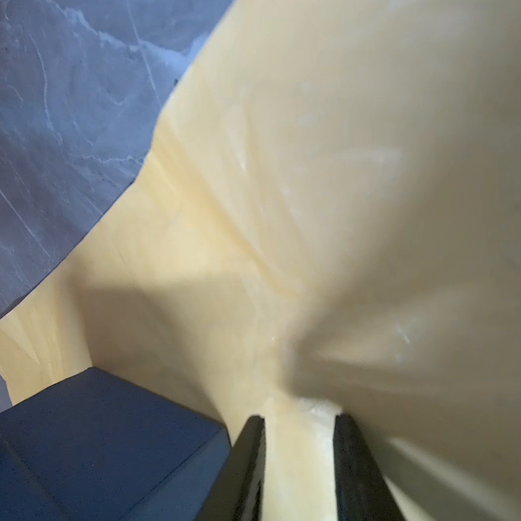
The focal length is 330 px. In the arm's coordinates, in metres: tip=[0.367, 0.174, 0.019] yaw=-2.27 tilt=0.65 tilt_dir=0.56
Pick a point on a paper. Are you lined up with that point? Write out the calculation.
Paper: at (442, 223)
Where the gripper would land if it went straight down: (318, 414)
Error right in the image ≈ 0.029 m
Error up in the image ≈ 0.060 m
Image right, in the arm's axes = (cos(yaw), sin(yaw)) = (cos(-2.27), sin(-2.27)) = (-0.644, -0.765)
Image up, in the arm's axes = (-sin(yaw), cos(yaw)) = (0.765, -0.644)
Move = error right · image right + error up · image up = 0.029 · (-0.644, -0.765) + 0.060 · (0.765, -0.644) = (0.027, -0.061) m
Goal = tip + move = (0.367, 0.174) + (0.027, -0.061) = (0.394, 0.113) m
Length of the move = √(0.027² + (-0.061)²) = 0.067 m
Lined up (within 0.02 m)? 0.067 ≥ 0.02, so no
